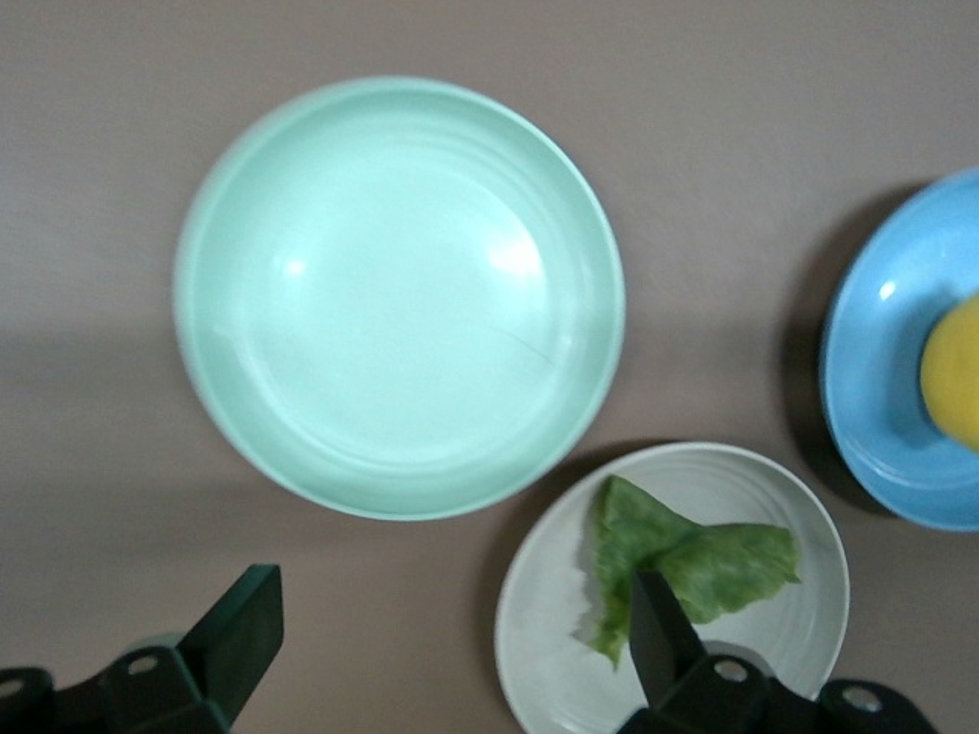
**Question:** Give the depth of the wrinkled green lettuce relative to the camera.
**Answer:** It's roughly 0.294 m from the lens.

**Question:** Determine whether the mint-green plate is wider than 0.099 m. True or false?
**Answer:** true

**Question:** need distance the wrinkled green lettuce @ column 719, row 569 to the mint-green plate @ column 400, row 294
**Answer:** 0.209 m or so.

